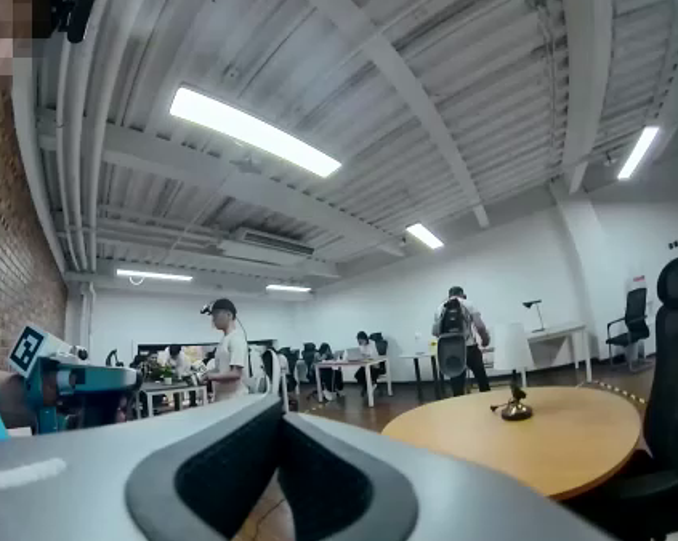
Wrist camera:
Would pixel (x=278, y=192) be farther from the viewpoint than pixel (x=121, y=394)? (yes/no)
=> Yes.
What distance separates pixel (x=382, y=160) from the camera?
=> 2.75 m.
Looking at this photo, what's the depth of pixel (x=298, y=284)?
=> 5.18 m.
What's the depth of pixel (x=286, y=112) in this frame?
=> 1.89 m.
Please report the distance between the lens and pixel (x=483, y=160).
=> 3.05 m.
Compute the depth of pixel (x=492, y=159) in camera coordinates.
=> 3.03 m.
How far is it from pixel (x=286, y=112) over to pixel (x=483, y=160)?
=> 2.71 m.
